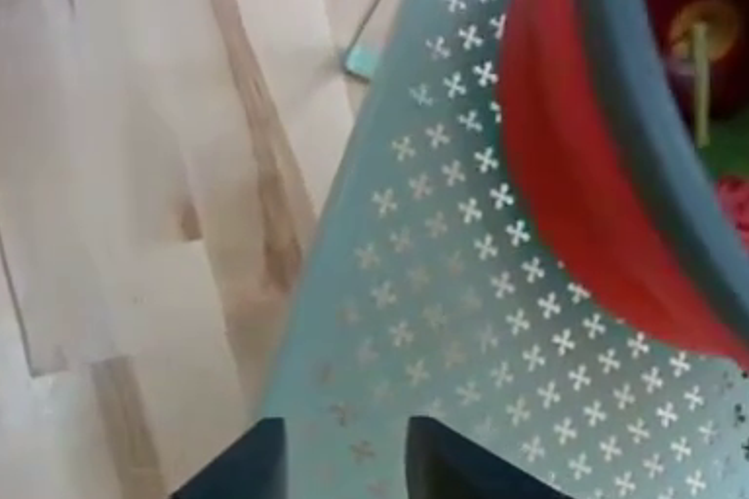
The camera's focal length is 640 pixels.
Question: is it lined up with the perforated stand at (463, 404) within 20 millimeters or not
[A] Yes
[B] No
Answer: [B] No

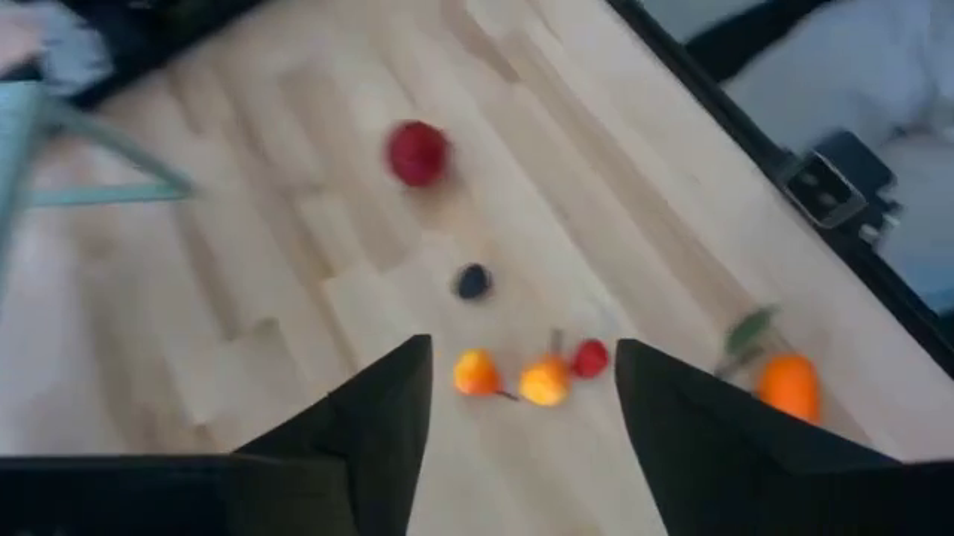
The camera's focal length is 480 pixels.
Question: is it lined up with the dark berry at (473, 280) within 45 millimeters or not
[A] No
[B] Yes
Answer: [A] No

